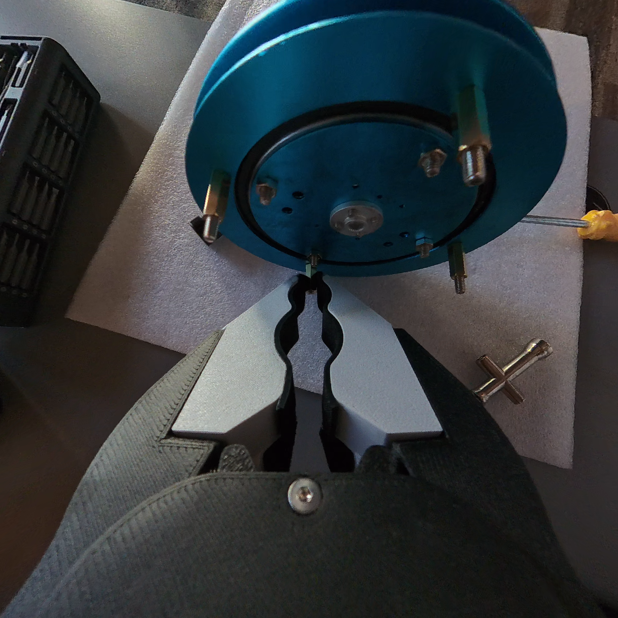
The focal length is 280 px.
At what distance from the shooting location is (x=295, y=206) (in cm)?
9.1

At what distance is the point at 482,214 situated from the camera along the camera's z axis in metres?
0.09

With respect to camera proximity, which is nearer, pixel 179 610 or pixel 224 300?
pixel 179 610

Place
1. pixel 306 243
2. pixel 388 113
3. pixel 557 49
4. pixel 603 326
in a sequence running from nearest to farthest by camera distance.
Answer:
pixel 388 113 < pixel 306 243 < pixel 603 326 < pixel 557 49

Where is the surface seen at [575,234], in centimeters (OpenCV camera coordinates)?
(16.2, -4.5, 16.5)

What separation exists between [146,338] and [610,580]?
0.26 metres

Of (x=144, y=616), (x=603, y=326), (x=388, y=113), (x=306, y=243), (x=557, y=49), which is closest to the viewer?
(x=144, y=616)

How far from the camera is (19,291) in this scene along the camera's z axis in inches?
6.09

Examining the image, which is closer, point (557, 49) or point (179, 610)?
point (179, 610)

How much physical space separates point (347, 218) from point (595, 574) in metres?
0.20

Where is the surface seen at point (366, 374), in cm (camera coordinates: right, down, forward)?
(1.6, 1.8, 7.9)

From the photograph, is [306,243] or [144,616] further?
[306,243]

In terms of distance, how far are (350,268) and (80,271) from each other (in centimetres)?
16.2

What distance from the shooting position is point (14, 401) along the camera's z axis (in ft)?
0.51

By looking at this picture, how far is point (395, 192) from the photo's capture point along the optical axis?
0.268 feet

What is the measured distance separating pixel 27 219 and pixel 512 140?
0.739 ft

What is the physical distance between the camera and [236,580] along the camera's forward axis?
4.2cm

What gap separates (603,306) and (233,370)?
20.6cm

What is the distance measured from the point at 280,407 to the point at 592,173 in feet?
0.81

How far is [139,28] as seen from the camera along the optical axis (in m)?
0.21

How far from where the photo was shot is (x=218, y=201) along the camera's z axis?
8.1cm

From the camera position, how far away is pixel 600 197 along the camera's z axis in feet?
0.56

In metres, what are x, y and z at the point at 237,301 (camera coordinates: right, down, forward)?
(-0.041, -0.005, 0.162)
